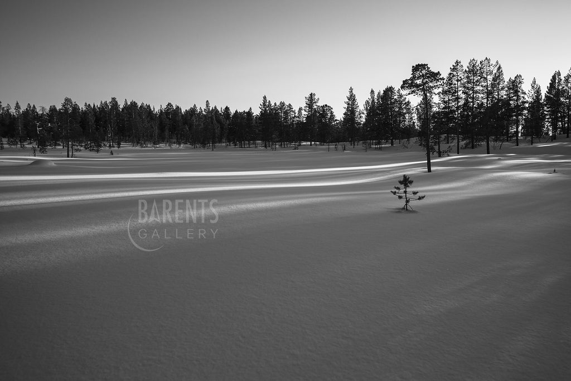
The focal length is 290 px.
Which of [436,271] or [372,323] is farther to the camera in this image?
[436,271]

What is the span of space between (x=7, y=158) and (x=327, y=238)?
4465 cm

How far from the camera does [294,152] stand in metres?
52.5

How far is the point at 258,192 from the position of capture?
1154cm

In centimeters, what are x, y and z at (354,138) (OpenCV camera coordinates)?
(1803, -1358, 7531)

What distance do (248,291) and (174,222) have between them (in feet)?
13.2

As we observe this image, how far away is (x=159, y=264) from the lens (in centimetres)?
436

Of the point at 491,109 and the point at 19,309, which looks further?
the point at 491,109

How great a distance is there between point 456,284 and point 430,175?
50.1 feet

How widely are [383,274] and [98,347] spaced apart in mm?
3375

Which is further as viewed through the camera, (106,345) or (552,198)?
(552,198)

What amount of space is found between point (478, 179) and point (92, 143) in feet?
275

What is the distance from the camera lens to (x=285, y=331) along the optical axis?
2.75 m

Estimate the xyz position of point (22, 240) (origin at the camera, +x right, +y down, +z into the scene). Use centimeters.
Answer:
(-490, 94, 536)

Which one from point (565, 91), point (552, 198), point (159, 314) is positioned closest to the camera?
point (159, 314)

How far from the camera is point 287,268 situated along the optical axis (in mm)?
4234

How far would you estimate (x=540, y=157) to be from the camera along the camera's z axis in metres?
29.4

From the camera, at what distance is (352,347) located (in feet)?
8.34

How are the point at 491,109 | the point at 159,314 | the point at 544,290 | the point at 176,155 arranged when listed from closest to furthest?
1. the point at 159,314
2. the point at 544,290
3. the point at 491,109
4. the point at 176,155

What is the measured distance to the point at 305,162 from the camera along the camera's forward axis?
32.0 metres

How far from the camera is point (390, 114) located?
64.2 m

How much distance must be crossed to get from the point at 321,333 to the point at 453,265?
108 inches

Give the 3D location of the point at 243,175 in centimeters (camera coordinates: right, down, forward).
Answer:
(-281, -101, 1920)
